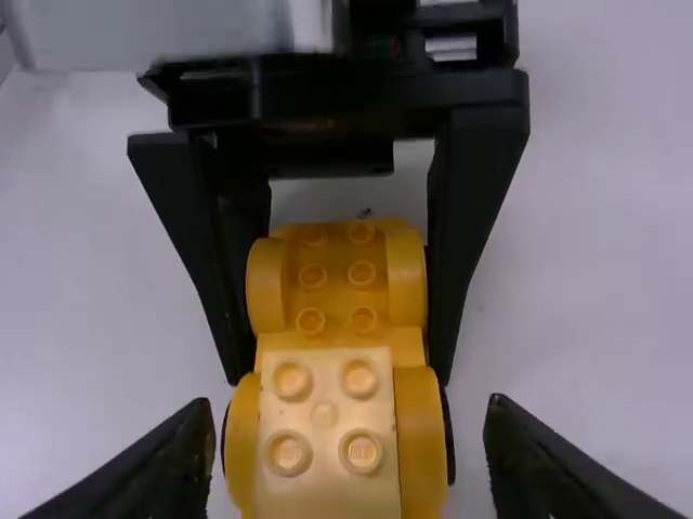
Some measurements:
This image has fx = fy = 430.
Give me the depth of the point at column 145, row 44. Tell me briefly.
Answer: The range from the camera to the point at column 145, row 44 is 5.0 centimeters.
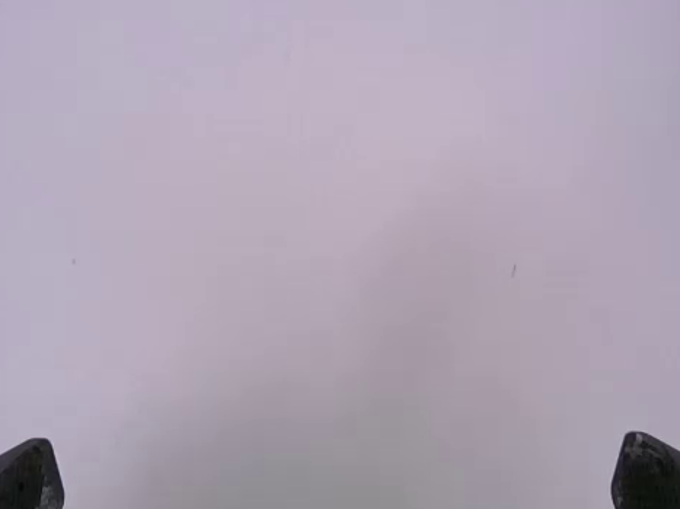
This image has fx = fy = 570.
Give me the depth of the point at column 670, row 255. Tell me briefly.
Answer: The range from the camera to the point at column 670, row 255 is 23.6 centimeters.
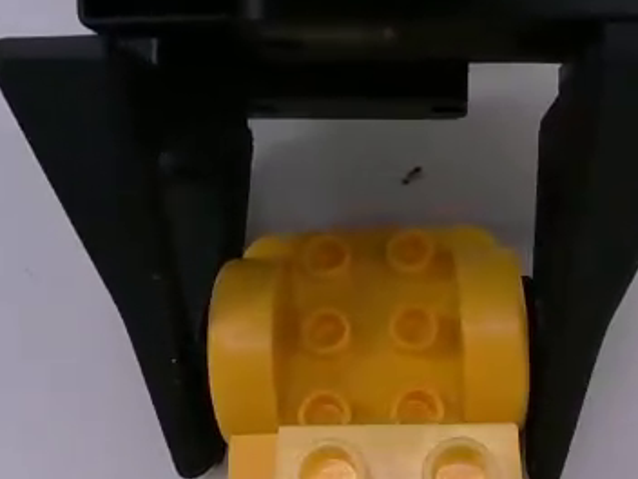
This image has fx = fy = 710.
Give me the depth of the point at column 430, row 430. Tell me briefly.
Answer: The range from the camera to the point at column 430, row 430 is 8.9 centimeters.
